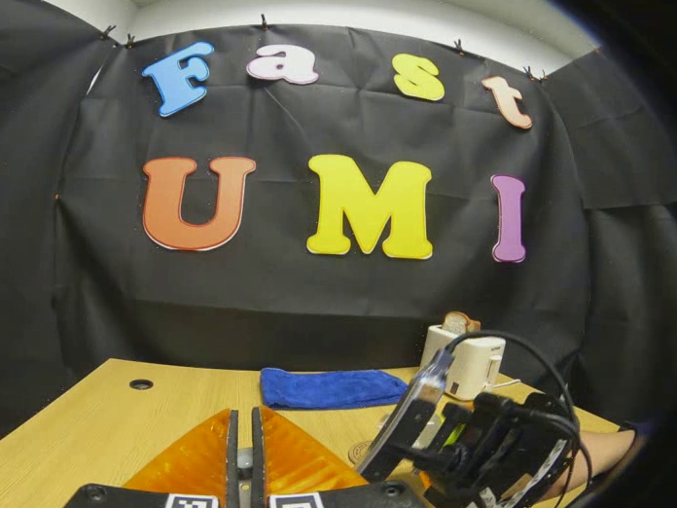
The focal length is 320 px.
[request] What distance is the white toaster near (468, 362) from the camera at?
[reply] 60.1 centimeters.
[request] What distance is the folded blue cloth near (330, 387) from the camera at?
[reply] 61.5 centimeters.
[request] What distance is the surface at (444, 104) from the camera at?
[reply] 90.6 centimeters.
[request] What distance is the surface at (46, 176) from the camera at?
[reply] 55.1 centimeters.
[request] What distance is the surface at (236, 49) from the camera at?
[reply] 83.9 centimeters.
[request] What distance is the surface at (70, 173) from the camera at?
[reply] 62.4 centimeters.
